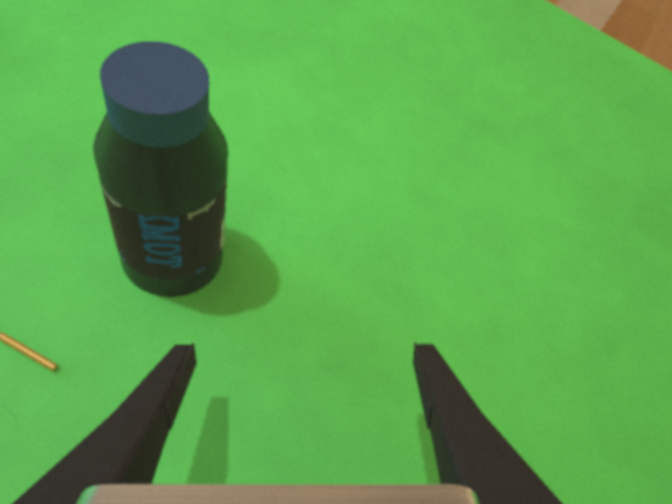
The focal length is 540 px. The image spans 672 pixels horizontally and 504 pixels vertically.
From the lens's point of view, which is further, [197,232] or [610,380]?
[610,380]

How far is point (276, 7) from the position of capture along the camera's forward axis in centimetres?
34.2

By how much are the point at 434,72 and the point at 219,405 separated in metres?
0.241

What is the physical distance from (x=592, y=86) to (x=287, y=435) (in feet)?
1.008

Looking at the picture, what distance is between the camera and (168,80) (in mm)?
157

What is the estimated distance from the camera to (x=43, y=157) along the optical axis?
0.814 ft

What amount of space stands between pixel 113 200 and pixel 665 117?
0.352m

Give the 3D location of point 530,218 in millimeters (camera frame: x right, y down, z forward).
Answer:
(103, -18, 290)

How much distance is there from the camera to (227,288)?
0.231m

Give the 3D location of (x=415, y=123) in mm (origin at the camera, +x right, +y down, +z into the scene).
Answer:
(45, -73, 312)

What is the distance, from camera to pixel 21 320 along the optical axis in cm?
20.6

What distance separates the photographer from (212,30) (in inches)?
12.53

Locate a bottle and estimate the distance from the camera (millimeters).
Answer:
[161, 167], 164 millimeters

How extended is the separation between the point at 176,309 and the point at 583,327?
0.614ft

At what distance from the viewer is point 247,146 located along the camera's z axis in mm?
277

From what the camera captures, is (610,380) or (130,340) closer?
(130,340)

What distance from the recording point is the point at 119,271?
8.87 inches
